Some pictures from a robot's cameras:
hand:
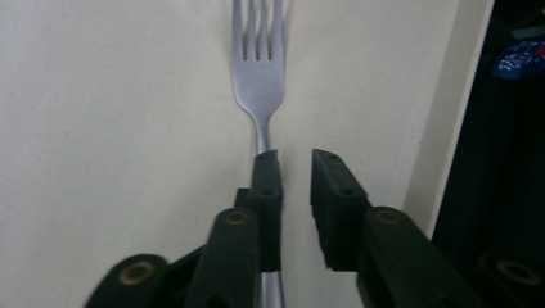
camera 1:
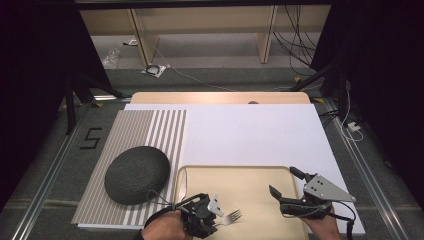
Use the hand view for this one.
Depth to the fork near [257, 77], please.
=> 0.133m
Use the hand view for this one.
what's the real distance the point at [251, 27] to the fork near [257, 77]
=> 0.024m
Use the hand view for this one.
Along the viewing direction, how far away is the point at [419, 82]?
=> 0.141m
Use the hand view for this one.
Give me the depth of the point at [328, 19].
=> 0.140m
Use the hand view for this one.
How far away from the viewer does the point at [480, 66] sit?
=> 0.146m
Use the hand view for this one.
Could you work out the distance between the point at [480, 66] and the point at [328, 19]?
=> 0.085m
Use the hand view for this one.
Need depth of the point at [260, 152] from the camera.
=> 0.130m
